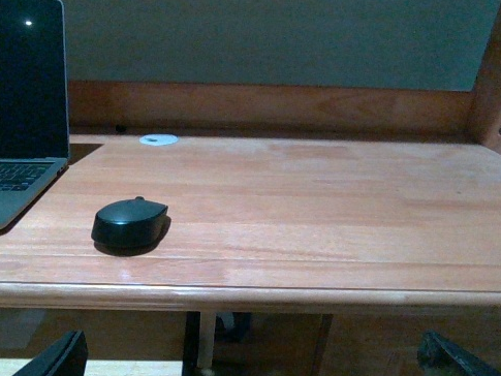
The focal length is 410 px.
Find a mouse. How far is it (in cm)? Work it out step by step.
Position in the image: (128, 224)
Opposite edges: (94, 223), (165, 223)
Span in pixels = 165 - 94 = 71 px
Real span ≈ 6.4 cm
Depth = focal length * real span / span in pixels = 410 * 6.4 / 71 = 37.0 cm
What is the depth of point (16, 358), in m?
0.34
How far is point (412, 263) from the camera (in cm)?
35.6
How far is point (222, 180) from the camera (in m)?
0.52
